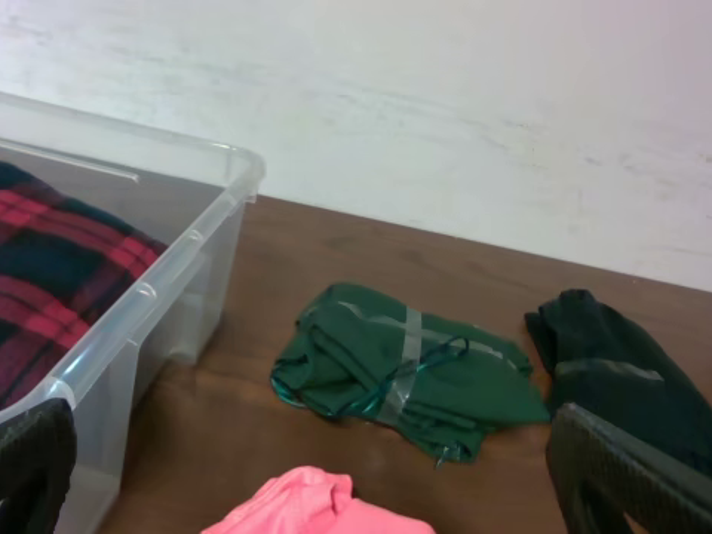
> Could you estimate how far point column 48, row 328 is from the camera?
206 mm.
> In terms of distance from the camera, does point column 552, row 304 exceed point column 235, row 392? Yes or no?
Yes.
> What's the depth to point column 659, row 414?
357 mm.
> What distance is point column 331, row 502 from the camera at?
236 mm.
> I need to know if point column 534, row 138 is closer than 300 mm to the camera. Yes or no?
No.
> How far from the camera would you say point column 261, row 435 is?
300 mm.
> Length of the straight line joining point column 235, row 392 and point column 48, row 328?
144 mm.
> Calculate the distance from point column 534, row 138 to point column 552, row 304.
218 mm.
